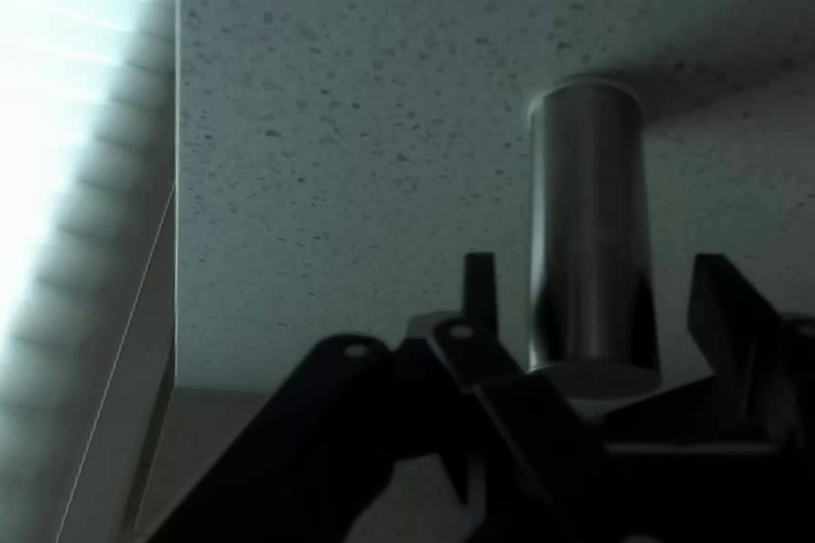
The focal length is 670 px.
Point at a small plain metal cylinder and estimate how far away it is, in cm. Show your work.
Pixel: (592, 214)
Edges: (593, 82), (593, 398)
Span in the image = 398 - 82 = 316 px
Physical span ≈ 8.4 cm
Depth = focal length × physical span / span in the image = 670 × 8.4 / 316 = 17.8 cm
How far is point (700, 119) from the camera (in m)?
0.197
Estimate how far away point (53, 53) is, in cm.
67.9
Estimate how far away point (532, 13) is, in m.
0.165
